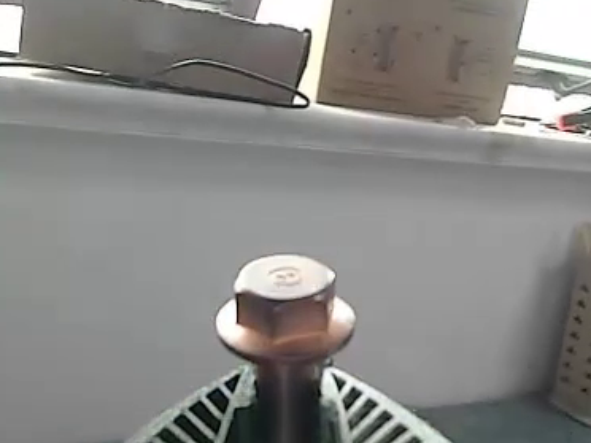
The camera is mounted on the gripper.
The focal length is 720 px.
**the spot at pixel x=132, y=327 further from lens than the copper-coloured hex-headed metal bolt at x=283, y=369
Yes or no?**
Yes.

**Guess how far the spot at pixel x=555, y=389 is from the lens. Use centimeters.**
Approx. 70.6 centimeters.

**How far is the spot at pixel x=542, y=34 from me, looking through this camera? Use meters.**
Approx. 1.202 meters.

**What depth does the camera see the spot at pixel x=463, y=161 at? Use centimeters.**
Approx. 57.7 centimeters.

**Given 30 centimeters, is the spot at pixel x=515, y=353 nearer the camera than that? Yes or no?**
No.

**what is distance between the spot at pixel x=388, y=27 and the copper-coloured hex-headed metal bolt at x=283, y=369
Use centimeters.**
Approx. 49.7 centimeters.

